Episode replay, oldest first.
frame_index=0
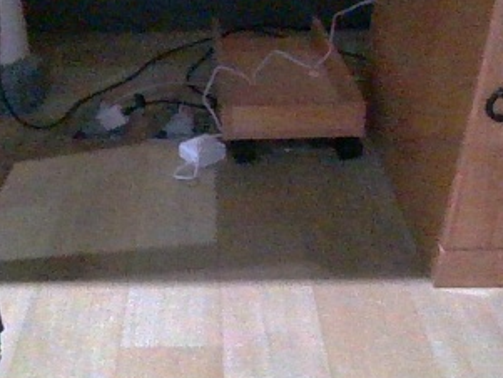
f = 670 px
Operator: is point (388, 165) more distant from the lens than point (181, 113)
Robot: no
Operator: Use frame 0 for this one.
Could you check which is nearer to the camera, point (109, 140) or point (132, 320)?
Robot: The nearer one is point (132, 320).
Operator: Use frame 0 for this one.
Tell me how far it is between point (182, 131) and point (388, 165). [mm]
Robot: My estimate is 393 mm.
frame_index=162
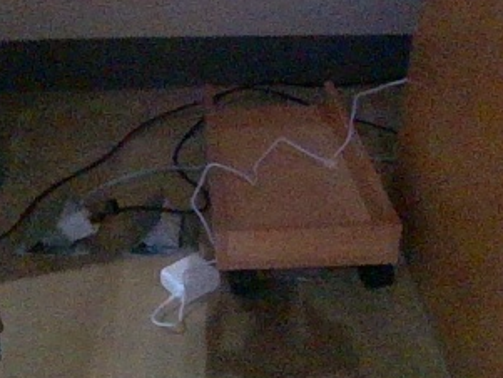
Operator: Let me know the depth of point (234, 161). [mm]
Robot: Looks like 1095 mm.
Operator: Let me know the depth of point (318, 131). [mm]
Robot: 1183 mm or so.
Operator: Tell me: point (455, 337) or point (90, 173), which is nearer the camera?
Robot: Point (455, 337), by the look of it.
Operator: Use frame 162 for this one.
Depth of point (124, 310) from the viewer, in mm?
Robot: About 881 mm.
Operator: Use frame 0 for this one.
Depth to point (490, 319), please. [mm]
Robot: It's about 883 mm away.
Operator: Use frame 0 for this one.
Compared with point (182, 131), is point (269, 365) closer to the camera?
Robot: yes
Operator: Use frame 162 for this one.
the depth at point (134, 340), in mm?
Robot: The camera is 839 mm from point (134, 340).
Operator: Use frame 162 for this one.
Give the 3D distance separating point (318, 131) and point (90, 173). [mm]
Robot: Somewhere around 407 mm.
